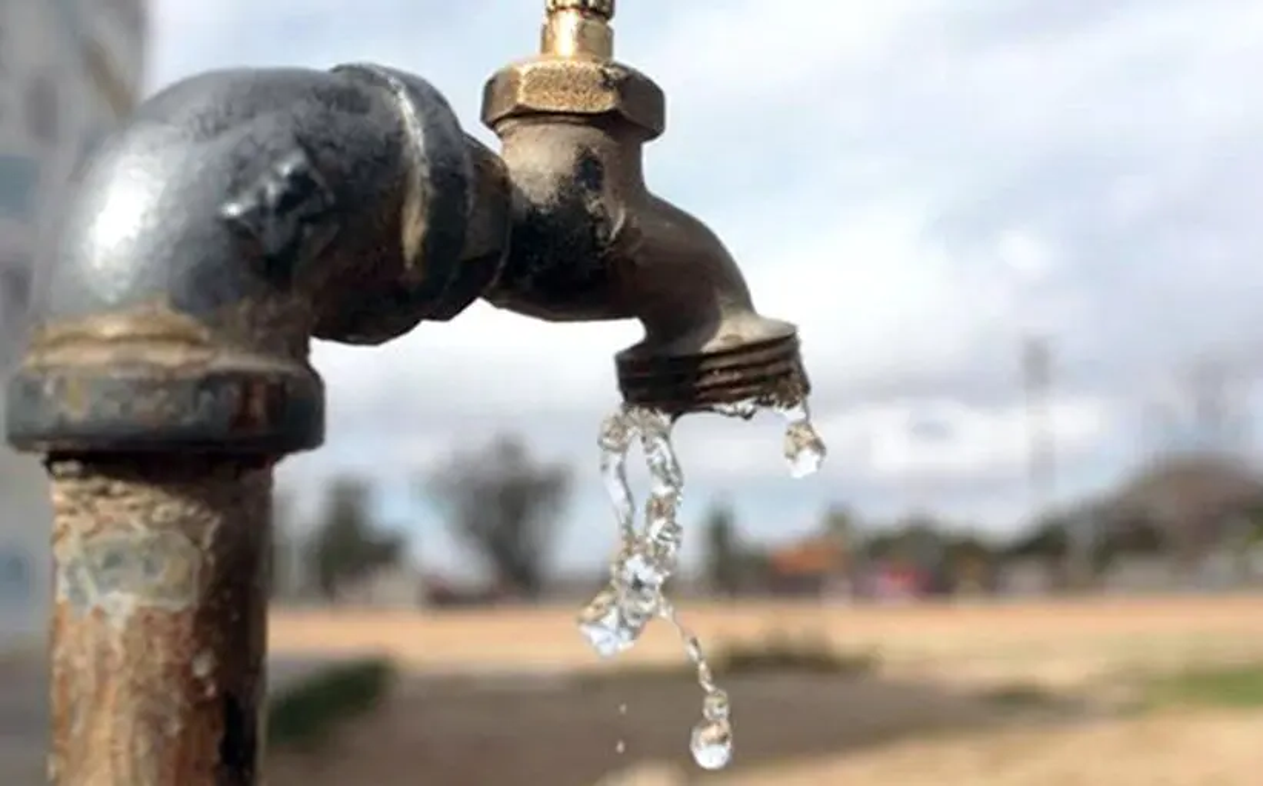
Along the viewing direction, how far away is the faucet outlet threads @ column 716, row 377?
40.1 centimetres.
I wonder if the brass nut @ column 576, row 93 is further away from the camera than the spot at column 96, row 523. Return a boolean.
True
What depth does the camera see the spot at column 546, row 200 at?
39.2 centimetres.
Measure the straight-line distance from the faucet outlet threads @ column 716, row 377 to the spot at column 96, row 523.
10.1 centimetres.
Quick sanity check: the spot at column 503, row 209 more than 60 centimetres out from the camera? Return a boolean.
False
